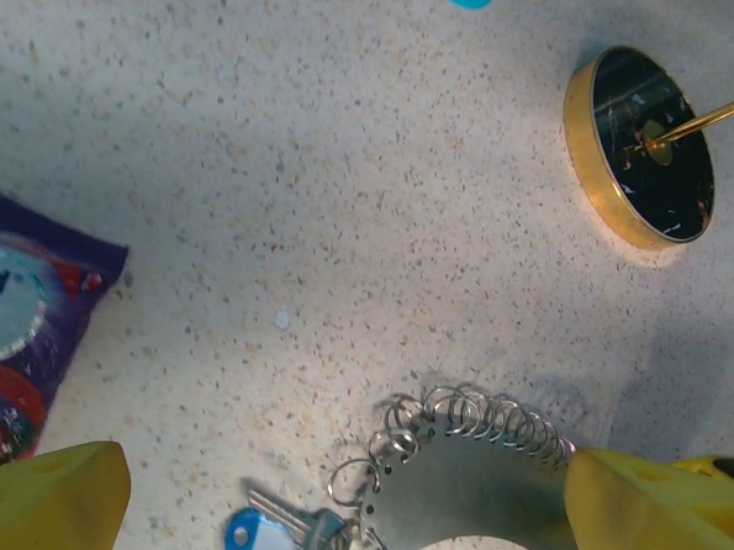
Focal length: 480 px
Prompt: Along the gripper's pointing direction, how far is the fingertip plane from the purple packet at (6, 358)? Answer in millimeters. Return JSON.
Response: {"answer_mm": 45}

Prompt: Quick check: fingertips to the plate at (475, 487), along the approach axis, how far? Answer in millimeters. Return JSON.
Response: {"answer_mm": 104}

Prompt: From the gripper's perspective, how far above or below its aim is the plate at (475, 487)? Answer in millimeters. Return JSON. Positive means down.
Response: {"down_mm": 123}

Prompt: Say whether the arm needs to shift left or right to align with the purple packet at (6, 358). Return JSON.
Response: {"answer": "left"}

